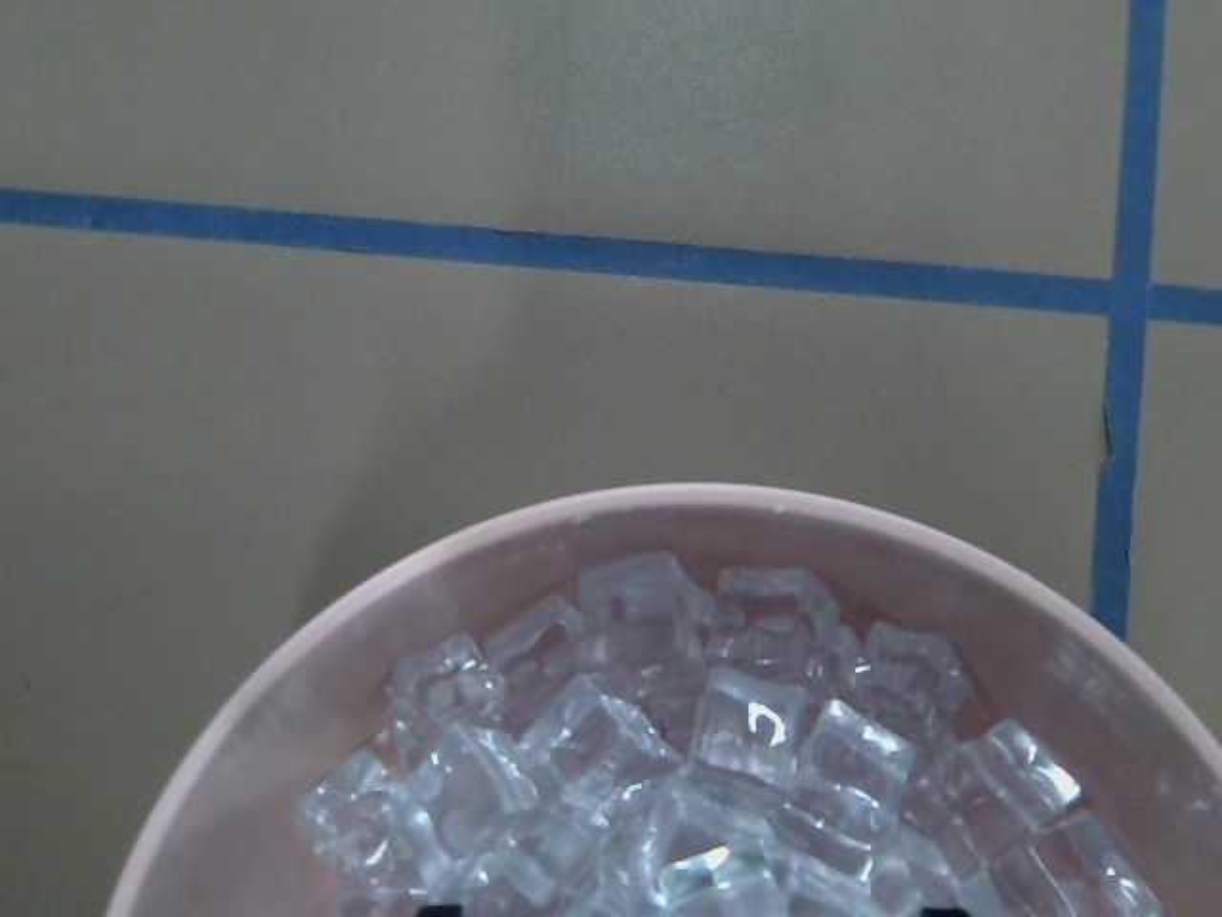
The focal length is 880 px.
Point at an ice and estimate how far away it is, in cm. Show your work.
Position in the image: (447, 682)
Opposite edges: (396, 718), (491, 668)
Apparent size = √((491 − 396)² + (718 − 668)²) = 107 px
Physical size ≈ 2.2 cm
Depth = focal length × physical size ÷ apparent size = 880 × 2.2 ÷ 107 = 18.1 cm
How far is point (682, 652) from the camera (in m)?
0.188
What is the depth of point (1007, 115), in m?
0.243
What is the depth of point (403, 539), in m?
0.242
